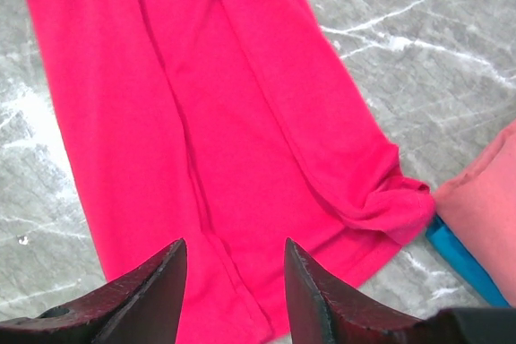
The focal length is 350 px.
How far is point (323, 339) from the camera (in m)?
0.071
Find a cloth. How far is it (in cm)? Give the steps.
Position in the image: (218, 127)
Edges: (82, 203), (341, 63)
Size in pixels = √((341 - 82)² + (203 - 63)²) = 294 px
Real size ≈ 24.9 cm
Distance from the camera = focal length · real size / size in pixels = 350 · 24.9 / 294 = 29.6 cm
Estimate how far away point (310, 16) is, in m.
0.303
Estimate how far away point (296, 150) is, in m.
0.295
